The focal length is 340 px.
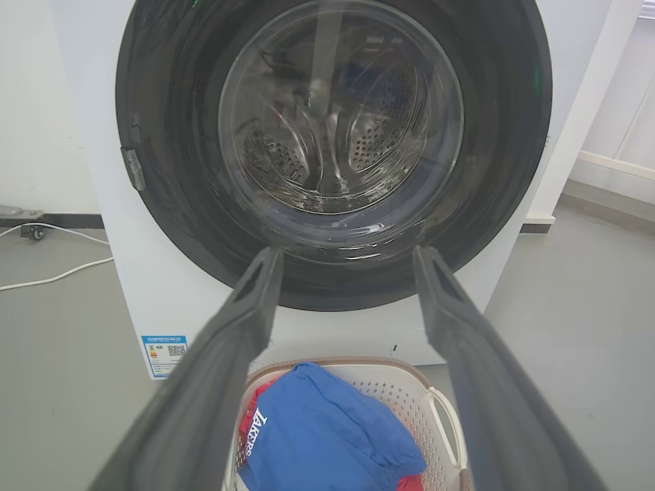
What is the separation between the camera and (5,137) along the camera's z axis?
0.911 m

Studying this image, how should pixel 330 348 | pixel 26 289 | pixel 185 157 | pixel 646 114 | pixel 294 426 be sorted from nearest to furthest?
pixel 185 157, pixel 294 426, pixel 330 348, pixel 26 289, pixel 646 114

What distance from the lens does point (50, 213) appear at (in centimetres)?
104.9

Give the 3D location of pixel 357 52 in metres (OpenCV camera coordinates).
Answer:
(0.035, -0.226, 0.383)

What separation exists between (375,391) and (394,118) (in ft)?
1.449

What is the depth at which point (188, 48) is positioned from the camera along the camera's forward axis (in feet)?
1.091

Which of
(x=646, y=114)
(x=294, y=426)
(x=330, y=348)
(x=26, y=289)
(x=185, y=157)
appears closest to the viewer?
(x=185, y=157)

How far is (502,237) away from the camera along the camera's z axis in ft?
1.704

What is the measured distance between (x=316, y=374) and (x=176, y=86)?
0.418 meters

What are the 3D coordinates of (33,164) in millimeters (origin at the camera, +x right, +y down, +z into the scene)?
(-825, -227, 962)

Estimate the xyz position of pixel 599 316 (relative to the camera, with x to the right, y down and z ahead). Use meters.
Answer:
(0.776, 0.204, 0.892)

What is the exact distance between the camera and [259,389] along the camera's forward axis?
0.513 metres

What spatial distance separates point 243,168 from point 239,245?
102 millimetres

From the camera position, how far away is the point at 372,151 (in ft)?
1.544

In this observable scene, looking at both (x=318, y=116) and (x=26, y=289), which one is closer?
(x=318, y=116)

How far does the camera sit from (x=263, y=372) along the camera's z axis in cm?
51.6

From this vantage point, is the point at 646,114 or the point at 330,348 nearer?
the point at 330,348

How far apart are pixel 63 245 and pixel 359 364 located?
3.162 ft

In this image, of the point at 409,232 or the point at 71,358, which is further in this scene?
the point at 71,358

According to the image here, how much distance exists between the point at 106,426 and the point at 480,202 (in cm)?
70.1

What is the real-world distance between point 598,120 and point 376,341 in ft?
5.689

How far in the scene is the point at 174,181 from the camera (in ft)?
1.312

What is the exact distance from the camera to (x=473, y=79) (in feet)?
1.199
